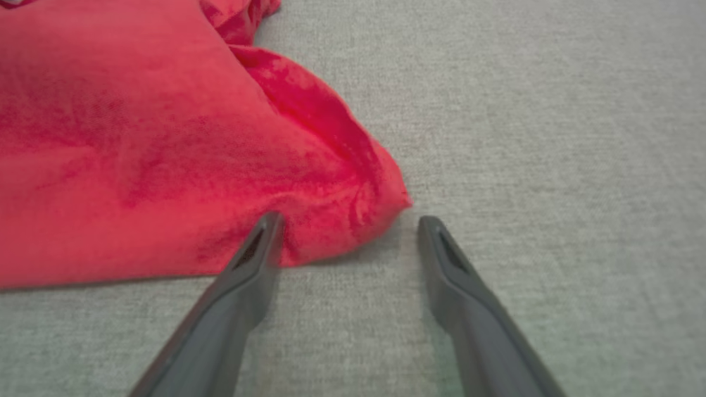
What depth would a depth sensor at the camera report for the point at 48,141 in cm? Just the number.
11.6
What depth would a depth sensor at the camera report for the point at 427,123 in cm? Just the number.
13.1
What depth would a depth sensor at the camera report for the point at 555,224 in cm? Just the number.
10.6
What depth would a depth sensor at the camera report for the point at 30,337 in cm? Just the number.
8.9
What depth would a depth sensor at the camera report for the point at 528,182 in cm? Just the number.
11.5
What depth would a depth sensor at the camera report for the point at 628,263 in cm? Just the number.
9.8
Checking: how far is the point at 637,35 from my camera right now in cm? Just the number.
16.9
how far between the point at 427,123 and the point at 628,263
Measure in cm. Just the number.
7.8
